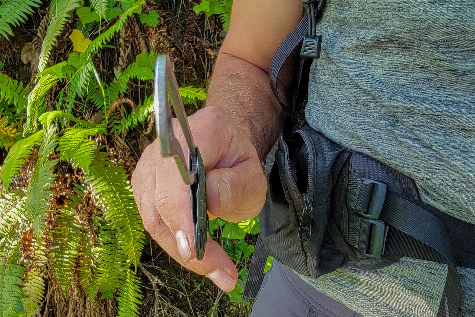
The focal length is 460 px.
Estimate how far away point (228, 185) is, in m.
0.389
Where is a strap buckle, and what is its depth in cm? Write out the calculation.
Pixel: (374, 218)
Opposite edges: (374, 180), (375, 258)
Apparent span = √((375 - 374)² + (258 - 180)²) = 78 px
Actual span ≈ 8.2 cm
Distance = focal length × actual span / apparent span = 460 × 8.2 / 78 = 48.4 cm
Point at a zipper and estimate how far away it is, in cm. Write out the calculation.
Pixel: (309, 193)
Opposite edges: (304, 130), (306, 240)
Apparent span = √((306 - 304)² + (240 - 130)²) = 110 px
Actual span ≈ 12.1 cm
Distance = focal length × actual span / apparent span = 460 × 12.1 / 110 = 50.6 cm
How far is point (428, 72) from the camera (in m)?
0.459
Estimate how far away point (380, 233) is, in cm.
48.8
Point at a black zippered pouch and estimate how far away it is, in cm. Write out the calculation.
Pixel: (322, 205)
Opposite edges: (316, 131), (328, 272)
Apparent span = √((328 - 316)² + (272 - 131)²) = 142 px
Actual span ≈ 16.2 cm
Distance = focal length × actual span / apparent span = 460 × 16.2 / 142 = 52.5 cm
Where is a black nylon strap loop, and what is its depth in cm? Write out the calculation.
Pixel: (282, 59)
Opposite edges: (284, 110), (306, 12)
Apparent span = √((306 - 284)² + (110 - 12)²) = 100 px
Actual span ≈ 11.7 cm
Distance = focal length × actual span / apparent span = 460 × 11.7 / 100 = 53.8 cm
